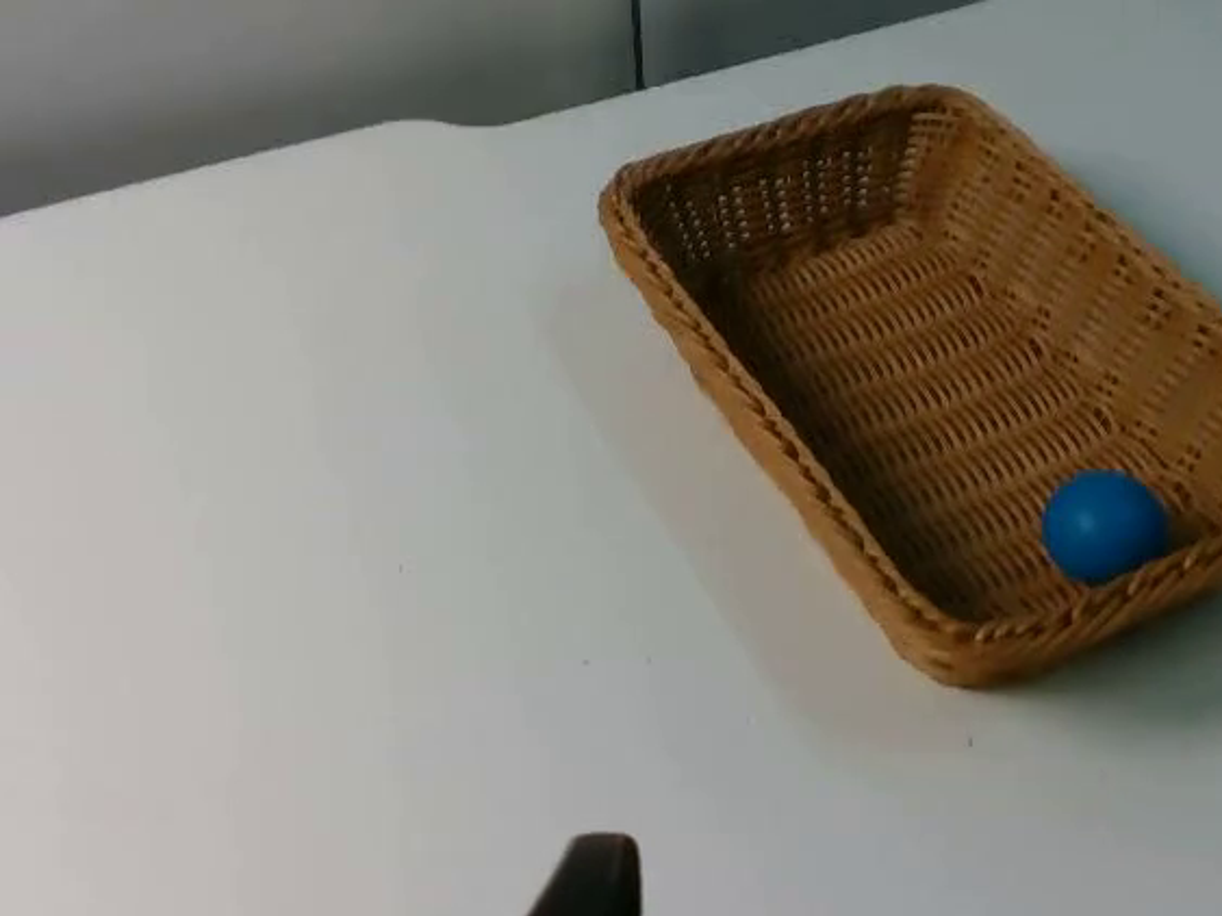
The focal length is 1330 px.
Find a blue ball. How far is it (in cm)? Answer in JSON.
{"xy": [1101, 522], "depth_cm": 47.1}
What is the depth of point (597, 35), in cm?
77.9
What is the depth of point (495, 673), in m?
0.487
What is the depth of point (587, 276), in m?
0.637
